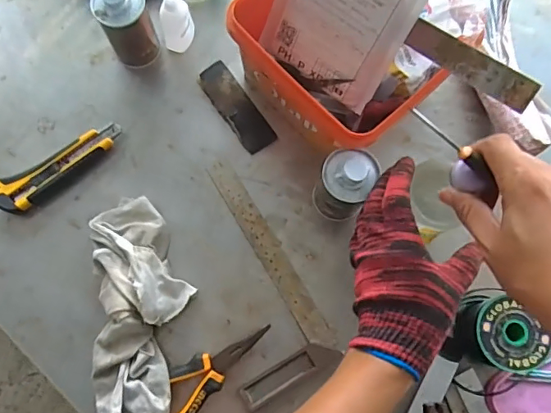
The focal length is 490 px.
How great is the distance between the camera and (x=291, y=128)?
563 mm

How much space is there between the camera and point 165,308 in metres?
0.49

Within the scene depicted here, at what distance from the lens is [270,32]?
1.678 ft

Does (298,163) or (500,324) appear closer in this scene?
(500,324)

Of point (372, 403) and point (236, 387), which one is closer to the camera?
point (372, 403)

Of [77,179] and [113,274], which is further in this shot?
[77,179]

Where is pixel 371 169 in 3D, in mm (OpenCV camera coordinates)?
(90, -35, 459)

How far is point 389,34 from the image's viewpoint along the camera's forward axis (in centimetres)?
44.8

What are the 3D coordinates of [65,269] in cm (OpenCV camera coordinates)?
(-22.6, 6.7, 51.4)

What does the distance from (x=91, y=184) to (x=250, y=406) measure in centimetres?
29.3

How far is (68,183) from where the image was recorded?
1.747 feet

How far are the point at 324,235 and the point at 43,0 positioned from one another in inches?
17.54

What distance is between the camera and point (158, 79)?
0.57 meters

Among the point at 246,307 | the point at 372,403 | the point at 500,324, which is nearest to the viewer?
the point at 372,403

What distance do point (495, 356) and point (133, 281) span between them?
0.35 meters

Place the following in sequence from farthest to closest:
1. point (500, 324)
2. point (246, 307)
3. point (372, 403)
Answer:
point (246, 307)
point (500, 324)
point (372, 403)

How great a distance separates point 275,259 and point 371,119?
0.18m

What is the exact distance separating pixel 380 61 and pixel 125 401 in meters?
0.41

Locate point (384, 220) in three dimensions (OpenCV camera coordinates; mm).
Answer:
(93, 12, 419)

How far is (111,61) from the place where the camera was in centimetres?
57.6

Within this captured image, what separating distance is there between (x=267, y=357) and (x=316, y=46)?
321 mm

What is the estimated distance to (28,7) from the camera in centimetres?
58.3

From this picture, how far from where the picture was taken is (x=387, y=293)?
39.8cm
